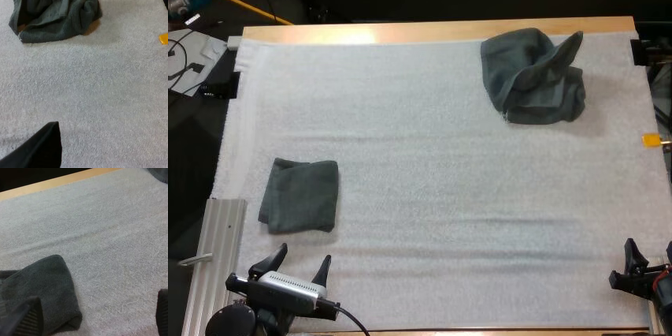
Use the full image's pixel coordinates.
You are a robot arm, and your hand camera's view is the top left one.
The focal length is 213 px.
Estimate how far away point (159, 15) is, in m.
0.437
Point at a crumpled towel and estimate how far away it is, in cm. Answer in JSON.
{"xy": [54, 17], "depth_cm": 41.7}
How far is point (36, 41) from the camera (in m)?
0.430
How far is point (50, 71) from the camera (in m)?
0.385
